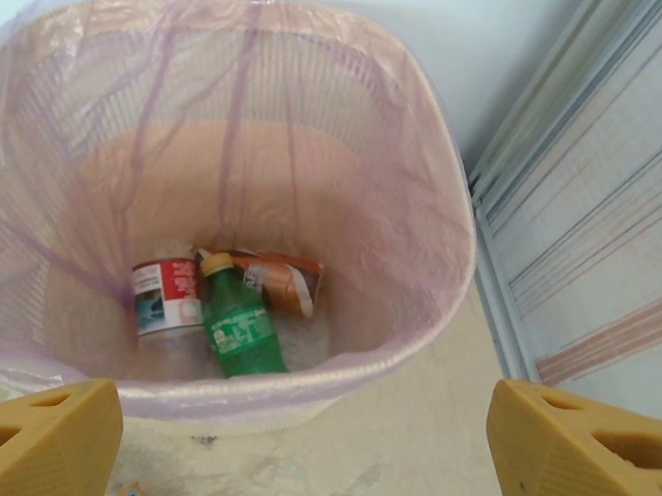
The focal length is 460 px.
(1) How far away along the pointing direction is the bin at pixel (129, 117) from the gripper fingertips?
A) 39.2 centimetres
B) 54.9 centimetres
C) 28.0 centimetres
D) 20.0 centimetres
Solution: C
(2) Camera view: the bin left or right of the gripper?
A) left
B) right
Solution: A
